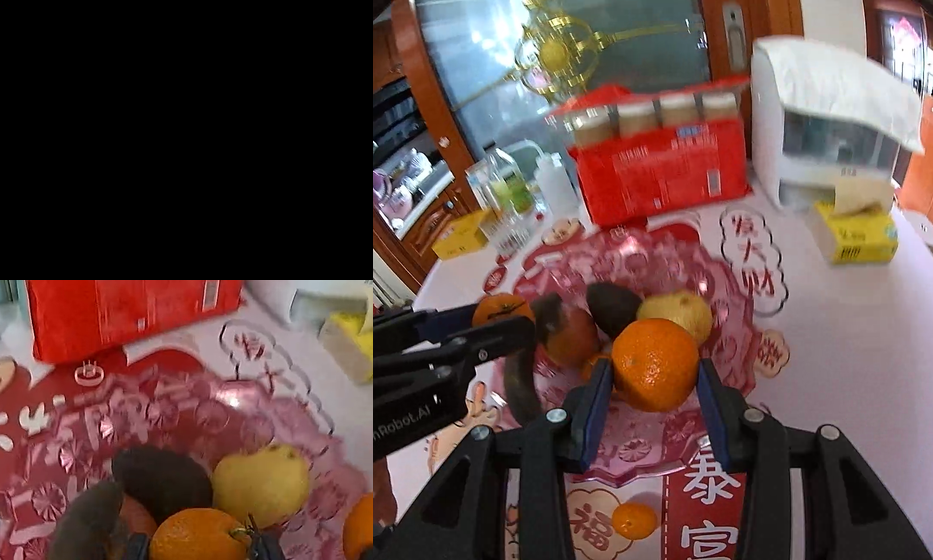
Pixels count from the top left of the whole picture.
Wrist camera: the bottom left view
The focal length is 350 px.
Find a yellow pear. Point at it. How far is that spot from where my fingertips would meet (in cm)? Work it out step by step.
Where the fingertips would meet: at (197, 547), depth: about 13.1 cm
Yellow pear: at (259, 488), depth: about 23.4 cm
Ahead = object depth - fingertip depth = 23.4 - 13.1 = 10.3 cm
Right of the fingertips: about 4.2 cm
Down from the fingertips: about -1.3 cm
Total distance = sqrt(ahead^2 + right^2 + down^2) = sqrt(10.3^2 + 4.2^2 + (-1.3)^2) = 11.2 cm
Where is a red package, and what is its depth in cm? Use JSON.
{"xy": [131, 292], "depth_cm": 34.1}
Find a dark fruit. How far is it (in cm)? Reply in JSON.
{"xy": [162, 480], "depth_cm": 25.0}
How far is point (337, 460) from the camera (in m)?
0.270
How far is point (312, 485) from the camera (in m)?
0.281
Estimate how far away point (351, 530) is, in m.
0.146
